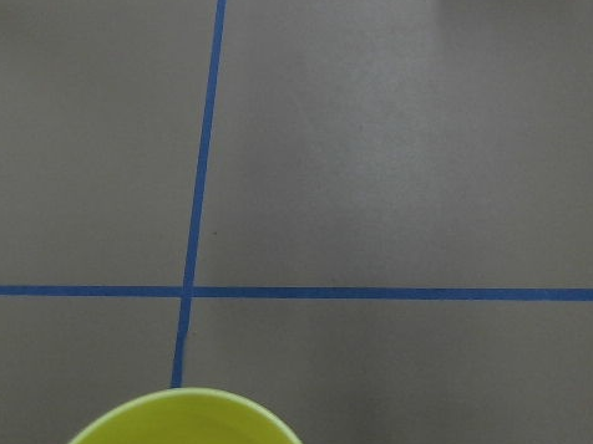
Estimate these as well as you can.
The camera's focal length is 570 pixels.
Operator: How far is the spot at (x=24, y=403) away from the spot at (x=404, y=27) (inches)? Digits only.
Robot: 20.4
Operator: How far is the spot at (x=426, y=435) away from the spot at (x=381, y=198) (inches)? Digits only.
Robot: 8.1
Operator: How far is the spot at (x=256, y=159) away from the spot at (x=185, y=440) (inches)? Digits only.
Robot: 15.6
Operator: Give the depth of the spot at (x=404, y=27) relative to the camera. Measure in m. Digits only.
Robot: 0.601
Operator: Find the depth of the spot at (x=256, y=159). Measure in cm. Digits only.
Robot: 56.5
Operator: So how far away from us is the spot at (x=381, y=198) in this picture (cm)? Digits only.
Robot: 53.6
